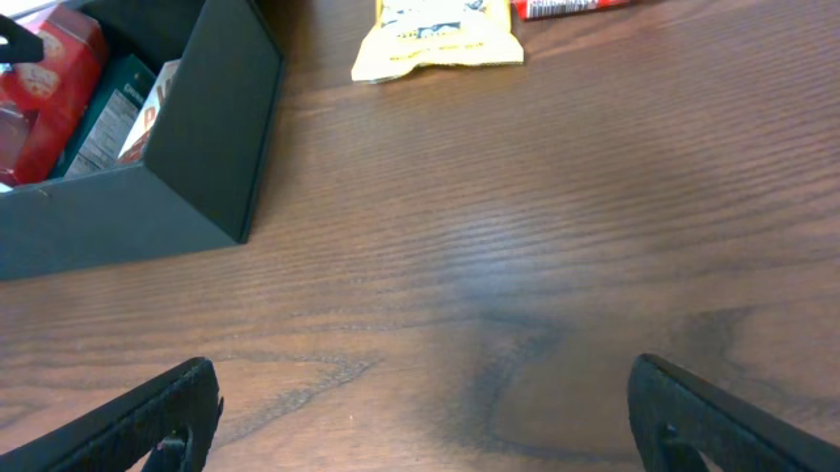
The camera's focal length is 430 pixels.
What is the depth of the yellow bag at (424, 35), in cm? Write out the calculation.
Real size ≈ 10.0 cm
Opposite edges: (361, 44), (510, 24)
Size in pixels = √((510 - 361)² + (44 - 24)²) = 150 px
Depth = focal length · real size / size in pixels = 430 · 10.0 / 150 = 28.7 cm
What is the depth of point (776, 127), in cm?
20.7
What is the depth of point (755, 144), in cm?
20.6
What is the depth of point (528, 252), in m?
0.207
